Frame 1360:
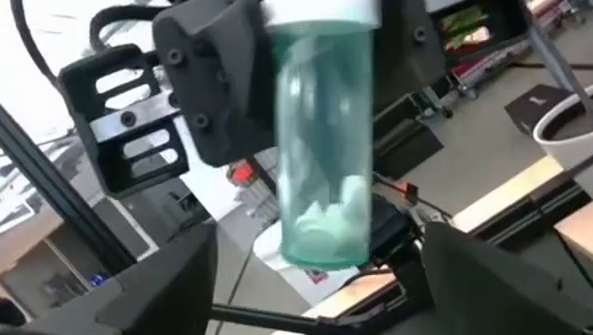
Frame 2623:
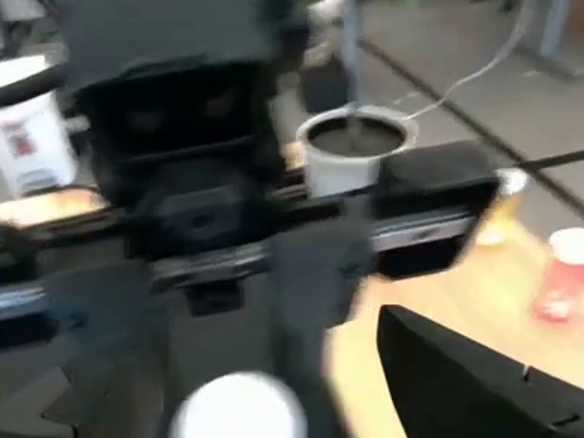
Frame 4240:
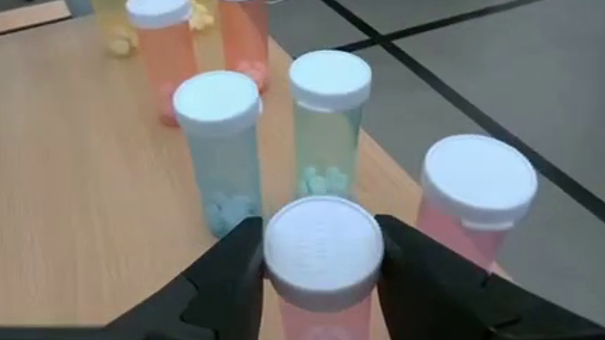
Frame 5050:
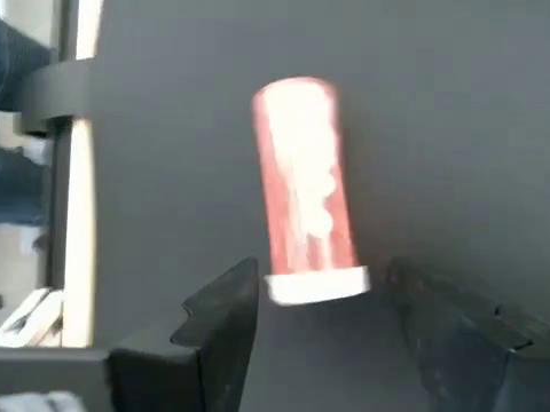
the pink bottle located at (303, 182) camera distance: 10.9 cm
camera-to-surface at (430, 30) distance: 11.6 cm
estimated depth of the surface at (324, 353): 12.3 cm
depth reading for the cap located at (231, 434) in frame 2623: 10.4 cm
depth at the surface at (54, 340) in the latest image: 16.5 cm
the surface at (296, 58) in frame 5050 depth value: 13.6 cm
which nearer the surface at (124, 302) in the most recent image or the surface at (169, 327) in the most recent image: the surface at (169, 327) in the most recent image
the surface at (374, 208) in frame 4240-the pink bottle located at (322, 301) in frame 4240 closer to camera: the pink bottle located at (322, 301) in frame 4240
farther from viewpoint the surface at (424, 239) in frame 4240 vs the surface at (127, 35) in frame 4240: the surface at (127, 35) in frame 4240
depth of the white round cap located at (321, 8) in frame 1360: 9.6 cm
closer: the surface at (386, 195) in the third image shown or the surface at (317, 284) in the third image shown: the surface at (317, 284) in the third image shown
